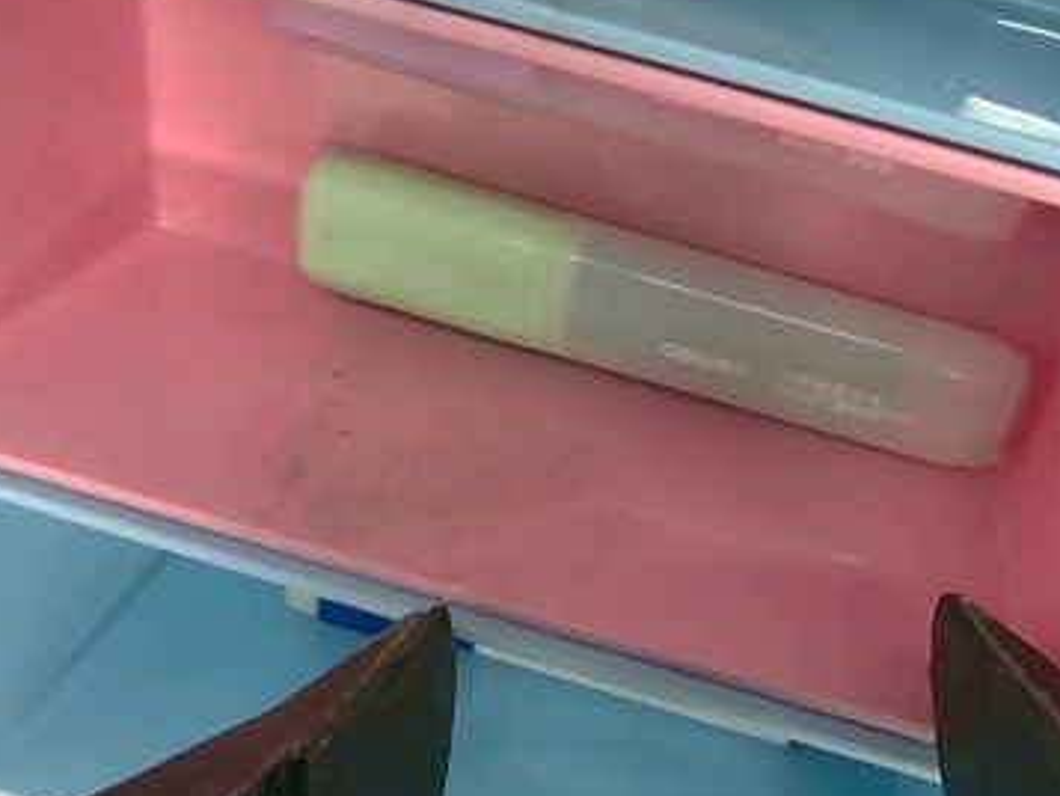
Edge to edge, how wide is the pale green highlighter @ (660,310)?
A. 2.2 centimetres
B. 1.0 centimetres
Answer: A. 2.2 centimetres
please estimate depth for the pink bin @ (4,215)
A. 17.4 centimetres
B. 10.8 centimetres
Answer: A. 17.4 centimetres
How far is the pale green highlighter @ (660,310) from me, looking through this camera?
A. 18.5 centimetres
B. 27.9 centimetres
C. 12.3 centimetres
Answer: A. 18.5 centimetres
